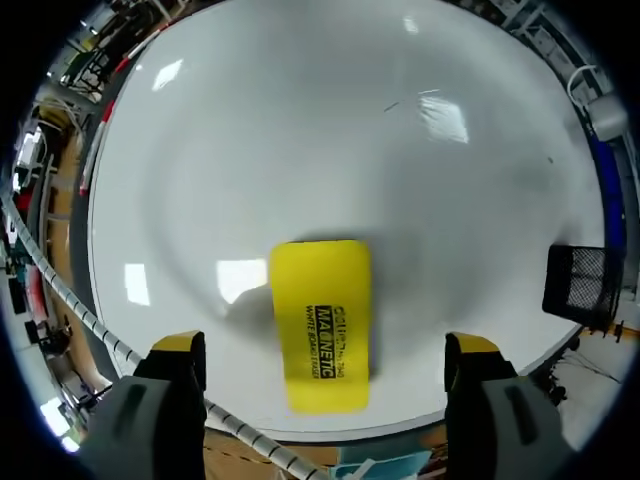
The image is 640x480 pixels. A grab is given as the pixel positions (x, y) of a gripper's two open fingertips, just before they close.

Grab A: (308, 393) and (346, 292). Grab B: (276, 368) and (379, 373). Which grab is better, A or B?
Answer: B

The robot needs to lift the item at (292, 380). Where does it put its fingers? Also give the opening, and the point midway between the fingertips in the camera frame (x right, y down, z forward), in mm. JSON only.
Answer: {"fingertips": [[269, 331], [382, 326]], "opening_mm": 71, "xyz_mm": [0, 53, 121]}

